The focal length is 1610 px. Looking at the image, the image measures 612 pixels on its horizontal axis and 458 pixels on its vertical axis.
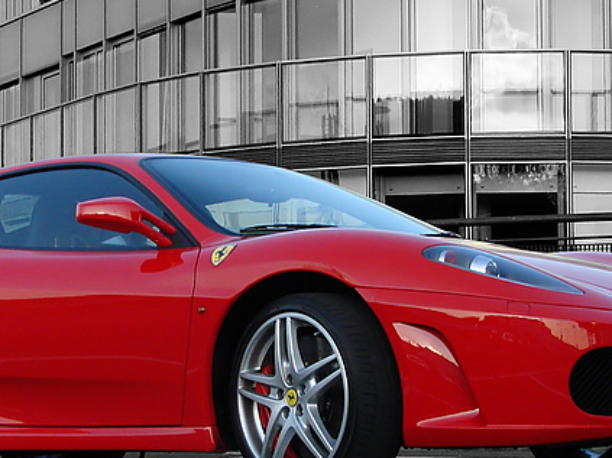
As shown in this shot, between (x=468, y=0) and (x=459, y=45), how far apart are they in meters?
0.60

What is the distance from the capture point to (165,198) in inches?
229

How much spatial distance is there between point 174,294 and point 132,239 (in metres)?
0.36

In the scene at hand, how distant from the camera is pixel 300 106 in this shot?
21.3 metres

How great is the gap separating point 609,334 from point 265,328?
44.0 inches

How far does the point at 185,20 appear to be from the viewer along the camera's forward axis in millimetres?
23976

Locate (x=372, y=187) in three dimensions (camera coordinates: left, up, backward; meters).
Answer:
(-0.86, 0.54, -20.79)

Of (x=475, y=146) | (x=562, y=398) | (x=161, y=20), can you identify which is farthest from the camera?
(x=161, y=20)

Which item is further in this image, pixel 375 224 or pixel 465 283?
pixel 375 224

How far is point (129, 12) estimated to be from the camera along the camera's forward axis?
2508 centimetres

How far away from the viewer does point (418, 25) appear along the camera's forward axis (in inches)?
839

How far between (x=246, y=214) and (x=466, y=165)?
14.7 meters

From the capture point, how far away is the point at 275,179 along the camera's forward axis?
6294mm

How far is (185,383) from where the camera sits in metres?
5.47

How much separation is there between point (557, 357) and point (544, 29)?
643 inches

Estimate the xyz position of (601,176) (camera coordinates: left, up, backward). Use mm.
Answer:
(-3757, 663, -20443)

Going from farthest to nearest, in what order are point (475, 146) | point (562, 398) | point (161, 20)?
point (161, 20)
point (475, 146)
point (562, 398)

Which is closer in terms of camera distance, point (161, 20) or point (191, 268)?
point (191, 268)

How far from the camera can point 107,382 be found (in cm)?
563

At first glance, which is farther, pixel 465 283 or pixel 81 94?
pixel 81 94

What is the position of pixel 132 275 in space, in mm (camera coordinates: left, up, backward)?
(606, -161, -5619)

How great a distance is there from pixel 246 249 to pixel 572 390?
1193 mm

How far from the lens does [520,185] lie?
66.7ft
